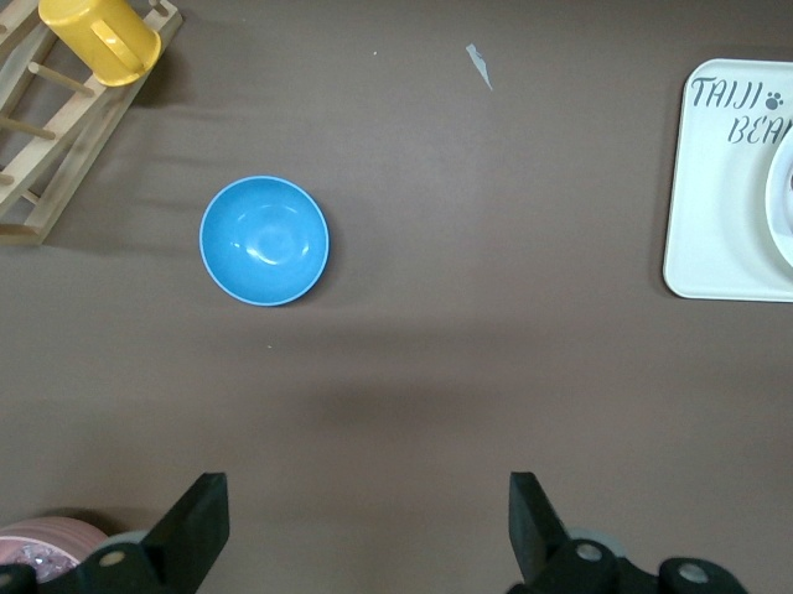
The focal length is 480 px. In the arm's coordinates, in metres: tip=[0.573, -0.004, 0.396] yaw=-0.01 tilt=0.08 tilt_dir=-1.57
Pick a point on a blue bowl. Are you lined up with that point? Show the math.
Blue bowl: pixel (263, 240)
Going straight down, the gripper lands at: (391, 299)
Offset right in the image ≈ -0.141 m
Offset up in the image ≈ 0.071 m
Image right, in the arm's axes = (cos(yaw), sin(yaw)) = (cos(-0.01), sin(-0.01)) = (1.000, -0.010)
Image up, in the arm's axes = (-sin(yaw), cos(yaw)) = (0.010, 1.000)
Move = offset right * image right + offset up * image up = -0.141 * (1.000, -0.010) + 0.071 * (0.010, 1.000) = (-0.140, 0.072) m
New position = tip + move = (0.573, -0.004) + (-0.140, 0.072) = (0.433, 0.068) m
Length of the move = sqrt((-0.140)^2 + 0.072^2) = 0.157 m
Lined up (within 0.02 m)? 0.157 >= 0.02, so no
